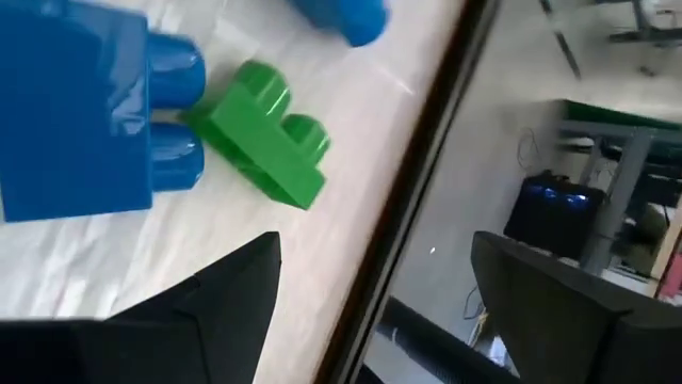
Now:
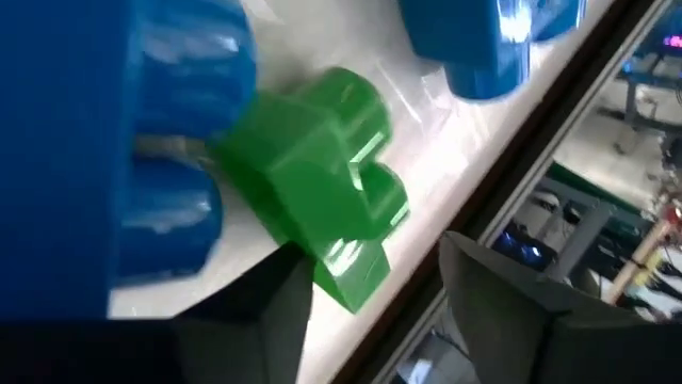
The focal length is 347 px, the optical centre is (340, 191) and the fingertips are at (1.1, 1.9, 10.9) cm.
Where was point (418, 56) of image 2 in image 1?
[316, 28]
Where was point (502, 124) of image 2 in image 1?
[419, 65]
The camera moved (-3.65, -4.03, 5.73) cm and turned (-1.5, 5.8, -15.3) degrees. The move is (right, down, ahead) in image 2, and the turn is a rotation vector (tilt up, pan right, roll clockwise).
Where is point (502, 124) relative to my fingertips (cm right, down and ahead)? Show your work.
Match in image 1: (419, 65)
Lens distortion: small
Corrected for the turn = (419, 65) rotated by (1.5, -5.8, 15.3) degrees = (415, 78)
Parallax in x = 415 - 502 = -87 px
Pixels from centre = 415 - 340 = 75 px
Depth = (focal length * move right - pixels from centre * move ahead) / parallax = (347 * (-3.65) - 75 * 5.73) / (-87) = (-1266.55 - 429.75) / (-87) = -1696.3 / (-87) = 19.5 cm
Right of the camera = (x - centre x) * depth / focal length = (502 - 340) * 19.5 / 347 = 9.1 cm
Down from the camera = (y - centre y) * depth / focal length = (124 - 191) * 19.5 / 347 = -3.8 cm
From the fingertips = (right, down, depth) - fingertips = (9.1, -3.8, 19.5) - (1.1, 1.9, 10.9) = (8.0, -5.7, 8.6) cm
Would the fingertips close on that exact spot? no
